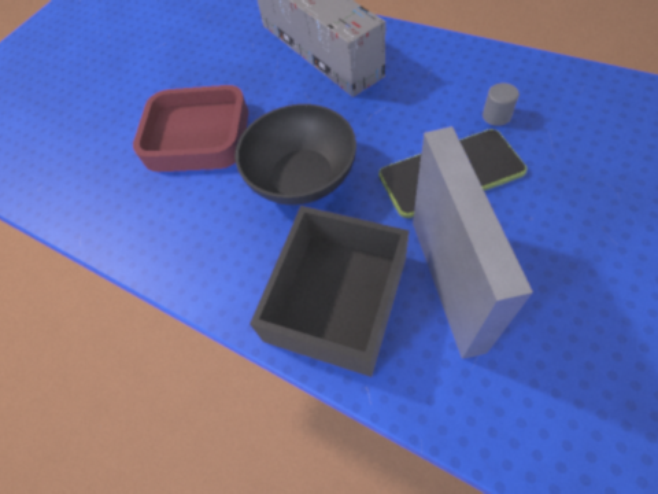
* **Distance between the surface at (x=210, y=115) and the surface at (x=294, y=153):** 5.2 in
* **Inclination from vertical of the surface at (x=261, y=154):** 42°
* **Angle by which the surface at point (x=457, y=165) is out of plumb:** 90°
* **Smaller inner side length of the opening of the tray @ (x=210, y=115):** 3.8 in
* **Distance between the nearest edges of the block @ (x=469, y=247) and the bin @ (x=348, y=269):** 0.7 in
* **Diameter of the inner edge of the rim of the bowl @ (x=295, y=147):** 4.8 in
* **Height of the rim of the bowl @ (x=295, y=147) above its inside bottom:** 1.6 in
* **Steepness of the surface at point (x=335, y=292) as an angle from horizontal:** 0°
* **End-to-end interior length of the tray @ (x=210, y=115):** 4.4 in
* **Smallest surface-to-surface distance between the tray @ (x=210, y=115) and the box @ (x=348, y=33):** 4.3 in
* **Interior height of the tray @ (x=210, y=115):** 0.8 in
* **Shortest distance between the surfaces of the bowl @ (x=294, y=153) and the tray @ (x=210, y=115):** 0.9 in
